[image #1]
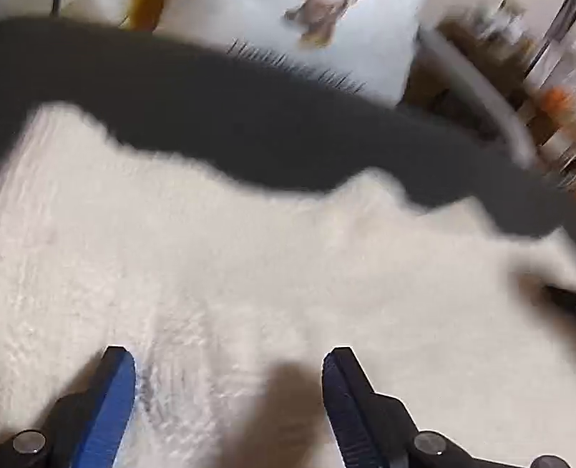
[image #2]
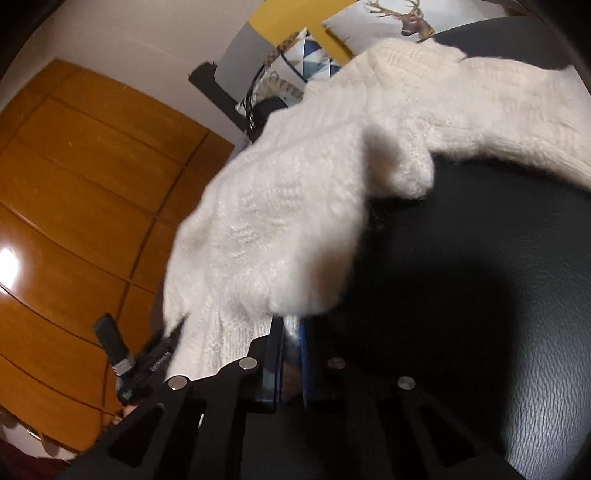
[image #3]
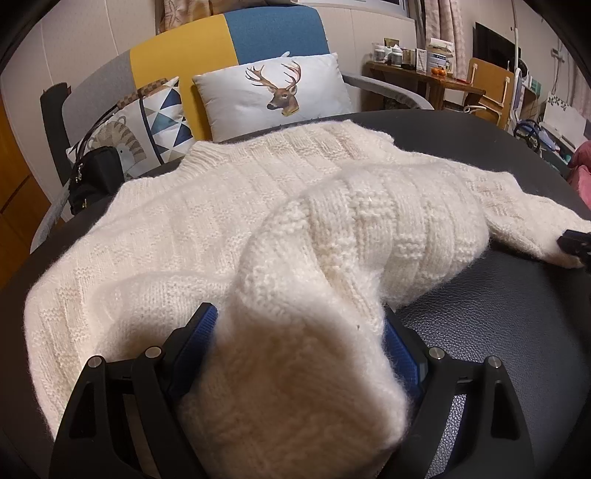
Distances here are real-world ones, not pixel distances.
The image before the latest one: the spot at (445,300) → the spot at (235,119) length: 134.0 cm
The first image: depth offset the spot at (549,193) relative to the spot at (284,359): 37.8 cm
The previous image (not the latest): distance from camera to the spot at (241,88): 82.9 cm
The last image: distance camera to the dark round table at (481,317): 11.2 cm
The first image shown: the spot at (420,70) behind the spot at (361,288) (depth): 115.6 cm
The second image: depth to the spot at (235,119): 108.7 cm
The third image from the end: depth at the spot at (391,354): 16.9 cm
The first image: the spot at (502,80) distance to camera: 110.4 cm
